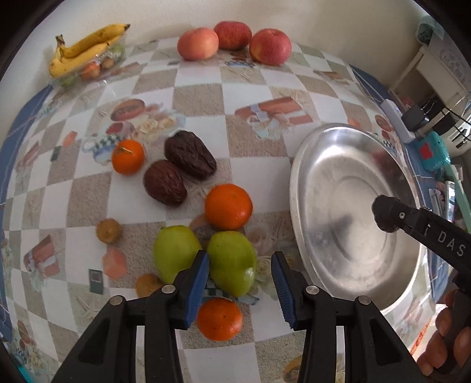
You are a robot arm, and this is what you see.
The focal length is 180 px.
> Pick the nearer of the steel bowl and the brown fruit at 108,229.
brown fruit
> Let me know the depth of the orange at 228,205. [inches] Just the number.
5.4
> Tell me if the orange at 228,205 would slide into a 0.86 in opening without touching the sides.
No.
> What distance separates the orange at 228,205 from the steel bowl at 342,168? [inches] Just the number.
6.4
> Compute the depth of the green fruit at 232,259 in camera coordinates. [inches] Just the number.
4.9
